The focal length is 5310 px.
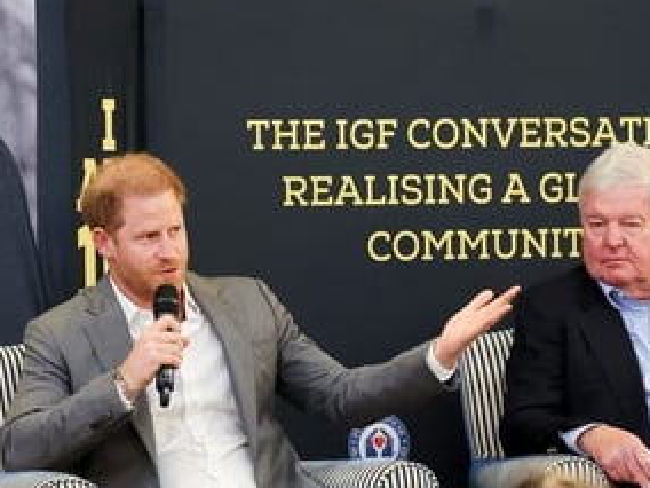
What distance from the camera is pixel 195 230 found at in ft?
44.7

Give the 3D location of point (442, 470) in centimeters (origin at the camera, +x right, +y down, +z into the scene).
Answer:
(31, 59, 1392)

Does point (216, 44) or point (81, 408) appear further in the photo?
point (216, 44)

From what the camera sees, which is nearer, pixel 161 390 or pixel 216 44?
pixel 161 390

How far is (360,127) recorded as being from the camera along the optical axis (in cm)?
1375

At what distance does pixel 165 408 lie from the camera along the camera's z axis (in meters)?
12.0

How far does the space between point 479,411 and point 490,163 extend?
1030 mm

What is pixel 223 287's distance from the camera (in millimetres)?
12343

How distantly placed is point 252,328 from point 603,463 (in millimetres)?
864

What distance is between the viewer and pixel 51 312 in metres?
12.0

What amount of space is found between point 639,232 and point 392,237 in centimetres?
129

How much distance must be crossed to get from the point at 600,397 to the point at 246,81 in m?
1.49

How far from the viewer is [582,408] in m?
12.7

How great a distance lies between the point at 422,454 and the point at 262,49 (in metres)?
1.16

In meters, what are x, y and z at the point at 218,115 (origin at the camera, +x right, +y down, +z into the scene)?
(-0.27, -0.33, 13.57)

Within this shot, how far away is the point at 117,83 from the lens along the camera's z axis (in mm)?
13396

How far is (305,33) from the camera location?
13679mm

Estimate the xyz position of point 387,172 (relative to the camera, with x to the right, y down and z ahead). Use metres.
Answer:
(0.16, -0.18, 13.82)

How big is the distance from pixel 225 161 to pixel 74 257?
1.64ft

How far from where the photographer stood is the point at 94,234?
39.4 feet

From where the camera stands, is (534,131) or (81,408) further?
(534,131)
